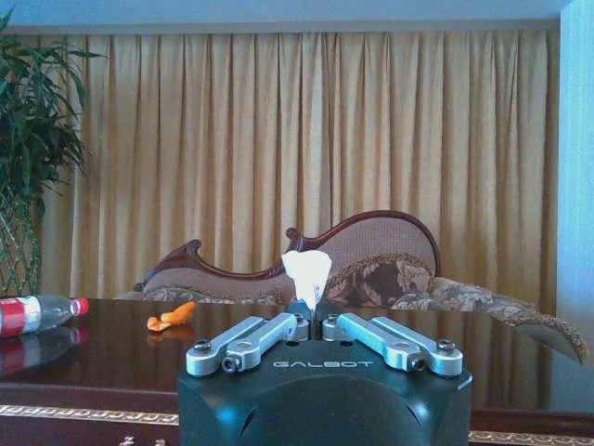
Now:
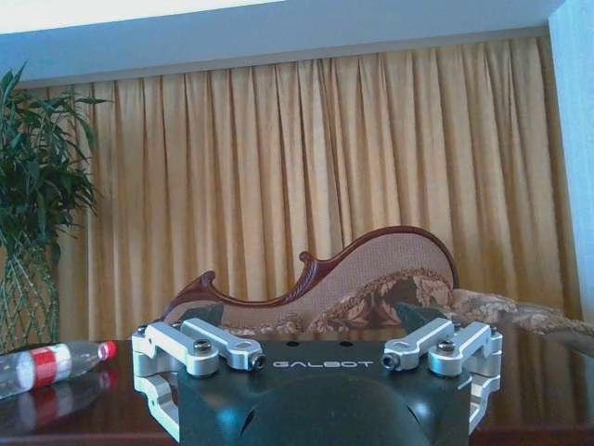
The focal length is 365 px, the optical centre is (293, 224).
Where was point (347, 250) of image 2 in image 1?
[334, 230]
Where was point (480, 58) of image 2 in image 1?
[487, 47]
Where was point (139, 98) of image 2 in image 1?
[135, 57]
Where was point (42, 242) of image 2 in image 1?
[25, 197]
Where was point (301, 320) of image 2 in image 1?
[282, 295]
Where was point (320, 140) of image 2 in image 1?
[318, 117]
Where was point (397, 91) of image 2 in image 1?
[400, 74]
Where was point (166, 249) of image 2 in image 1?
[154, 214]
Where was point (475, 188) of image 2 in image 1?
[467, 179]
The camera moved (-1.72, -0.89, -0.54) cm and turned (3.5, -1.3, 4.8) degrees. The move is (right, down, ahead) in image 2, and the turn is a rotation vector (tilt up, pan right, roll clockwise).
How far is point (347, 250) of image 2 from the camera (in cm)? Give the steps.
In image 1: (334, 230)
Lens distortion: small
Corrected for the turn = (334, 230) rotated by (-3.5, 1.3, -4.8) degrees = (344, 249)
Disparity in x = 344 - 347 = -3 px, too small to triangulate
Depth: about 204.4 cm
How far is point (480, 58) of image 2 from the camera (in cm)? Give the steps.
In image 1: (487, 47)
Lens distortion: small
Corrected for the turn = (487, 47) rotated by (-3.5, 1.3, -4.8) degrees = (478, 56)
Disparity in x = 478 - 480 = -2 px, too small to triangulate
Depth: about 256.9 cm
